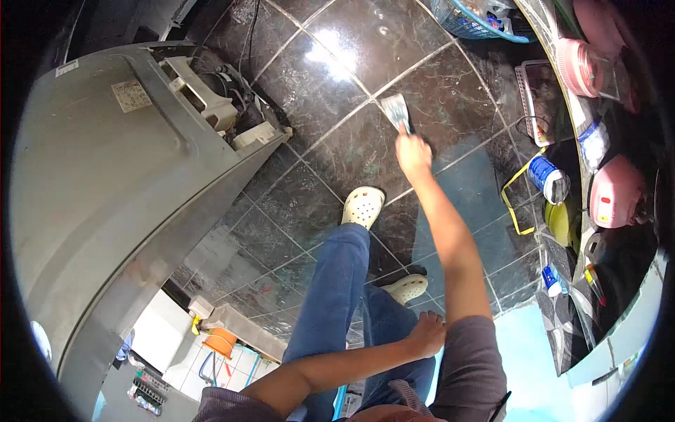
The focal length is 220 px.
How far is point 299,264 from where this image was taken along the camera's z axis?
975 mm

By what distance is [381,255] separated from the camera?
35.06 inches

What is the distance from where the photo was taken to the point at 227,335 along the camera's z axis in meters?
1.513

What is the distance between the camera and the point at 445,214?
361mm

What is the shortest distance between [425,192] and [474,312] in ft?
0.820

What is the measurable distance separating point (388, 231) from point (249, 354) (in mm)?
2288

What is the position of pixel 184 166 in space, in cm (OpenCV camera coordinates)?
(-25.9, -6.5, 28.1)

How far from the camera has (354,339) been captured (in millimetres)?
1379

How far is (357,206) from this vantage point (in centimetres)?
68.6

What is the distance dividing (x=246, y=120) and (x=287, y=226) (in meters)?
0.451

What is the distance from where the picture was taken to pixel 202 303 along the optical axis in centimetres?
154.8

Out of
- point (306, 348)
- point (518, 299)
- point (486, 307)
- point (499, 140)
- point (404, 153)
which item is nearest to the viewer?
point (486, 307)

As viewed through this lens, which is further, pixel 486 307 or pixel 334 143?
pixel 334 143

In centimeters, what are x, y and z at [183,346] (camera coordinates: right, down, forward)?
(-161.8, 142.6, 139.8)

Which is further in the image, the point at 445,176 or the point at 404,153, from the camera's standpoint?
the point at 445,176

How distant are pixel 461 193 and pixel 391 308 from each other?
1.555 ft

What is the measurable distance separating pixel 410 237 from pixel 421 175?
0.395 metres

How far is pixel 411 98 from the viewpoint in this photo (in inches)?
20.76

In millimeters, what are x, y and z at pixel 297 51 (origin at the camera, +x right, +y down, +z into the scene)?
(-131, -452, 508)

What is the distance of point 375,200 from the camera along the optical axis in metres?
0.668

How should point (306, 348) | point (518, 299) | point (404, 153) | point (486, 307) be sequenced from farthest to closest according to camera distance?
point (518, 299), point (404, 153), point (306, 348), point (486, 307)

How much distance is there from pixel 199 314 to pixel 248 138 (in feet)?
6.437

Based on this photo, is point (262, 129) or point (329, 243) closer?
point (262, 129)
